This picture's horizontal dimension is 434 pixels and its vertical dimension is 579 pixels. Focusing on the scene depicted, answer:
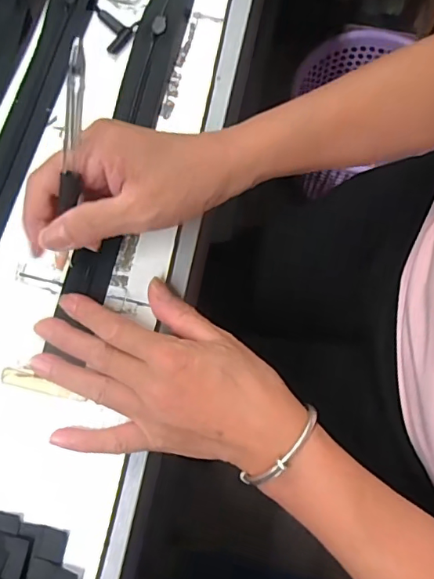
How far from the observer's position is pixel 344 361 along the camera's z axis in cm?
50.7

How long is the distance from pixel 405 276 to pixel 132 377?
0.763 ft

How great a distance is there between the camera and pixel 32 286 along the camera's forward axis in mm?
343

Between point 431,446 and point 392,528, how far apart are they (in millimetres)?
77

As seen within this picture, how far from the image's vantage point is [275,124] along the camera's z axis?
31.8cm

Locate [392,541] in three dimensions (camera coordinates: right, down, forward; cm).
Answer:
(10.1, 14.6, 29.2)

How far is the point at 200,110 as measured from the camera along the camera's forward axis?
1.227 feet

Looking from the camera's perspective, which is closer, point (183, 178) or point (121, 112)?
point (183, 178)

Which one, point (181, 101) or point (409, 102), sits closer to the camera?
point (409, 102)

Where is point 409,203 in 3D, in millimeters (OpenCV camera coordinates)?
(180, -81, 487)

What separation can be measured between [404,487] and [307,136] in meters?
0.30

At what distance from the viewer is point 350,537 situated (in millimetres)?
294

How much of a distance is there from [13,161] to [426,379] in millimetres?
331

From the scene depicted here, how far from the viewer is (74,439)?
0.31 meters

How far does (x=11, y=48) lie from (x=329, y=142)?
0.815 ft

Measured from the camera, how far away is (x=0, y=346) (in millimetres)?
331

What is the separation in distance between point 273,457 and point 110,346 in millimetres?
121

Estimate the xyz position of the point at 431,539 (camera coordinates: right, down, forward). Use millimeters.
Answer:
(127, 149, 303)

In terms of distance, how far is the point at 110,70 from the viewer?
1.246 feet

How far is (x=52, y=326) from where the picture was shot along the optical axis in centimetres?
32.2

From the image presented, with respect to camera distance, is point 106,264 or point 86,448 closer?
point 86,448

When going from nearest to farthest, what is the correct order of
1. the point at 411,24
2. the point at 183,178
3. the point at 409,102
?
the point at 183,178 → the point at 409,102 → the point at 411,24

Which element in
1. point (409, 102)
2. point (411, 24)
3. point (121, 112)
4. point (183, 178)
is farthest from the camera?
point (411, 24)
